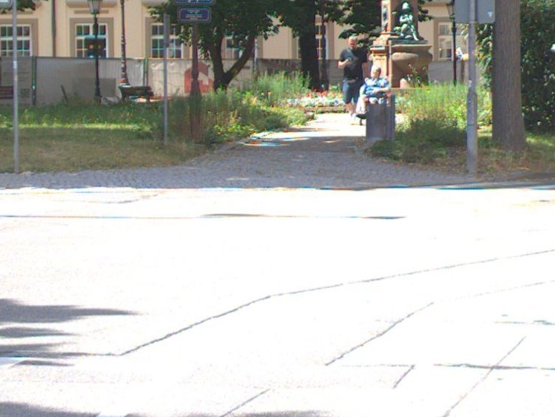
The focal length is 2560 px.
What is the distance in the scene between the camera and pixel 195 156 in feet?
126

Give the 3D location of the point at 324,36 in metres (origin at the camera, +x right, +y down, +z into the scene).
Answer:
(1.41, -5.14, 77.17)

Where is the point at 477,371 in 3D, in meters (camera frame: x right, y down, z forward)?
(1.07, 0.86, 13.68)

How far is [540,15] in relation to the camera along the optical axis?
41156 millimetres

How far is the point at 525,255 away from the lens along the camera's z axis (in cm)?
2215

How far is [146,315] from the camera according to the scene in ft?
54.4

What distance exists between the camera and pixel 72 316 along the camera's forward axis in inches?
657

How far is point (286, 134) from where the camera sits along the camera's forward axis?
4604 centimetres

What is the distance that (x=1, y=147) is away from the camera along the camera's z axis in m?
37.2

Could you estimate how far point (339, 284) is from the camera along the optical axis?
19385 millimetres

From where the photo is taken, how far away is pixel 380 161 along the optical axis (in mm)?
39357
